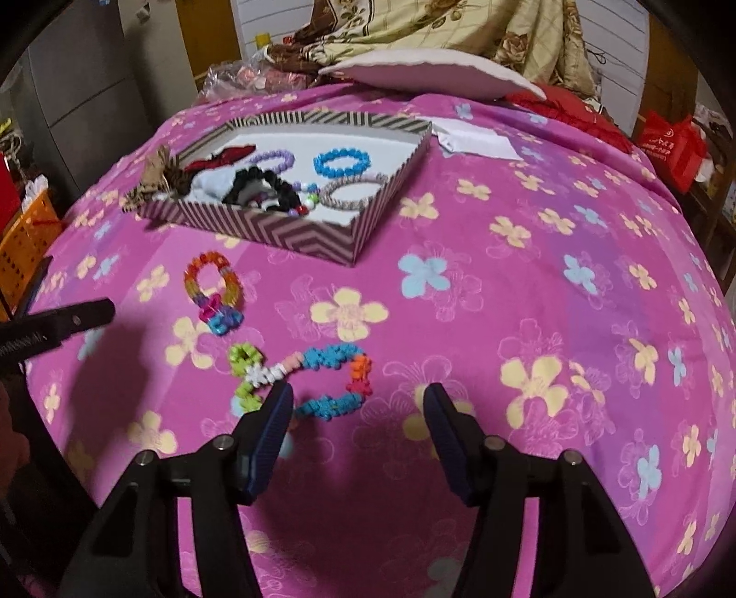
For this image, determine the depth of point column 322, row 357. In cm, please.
Approx. 15.0 centimetres.
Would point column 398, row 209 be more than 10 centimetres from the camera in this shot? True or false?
True.
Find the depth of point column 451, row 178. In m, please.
Approx. 0.252 metres.
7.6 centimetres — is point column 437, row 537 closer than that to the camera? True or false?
False.
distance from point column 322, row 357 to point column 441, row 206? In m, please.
Approx. 0.165 metres.
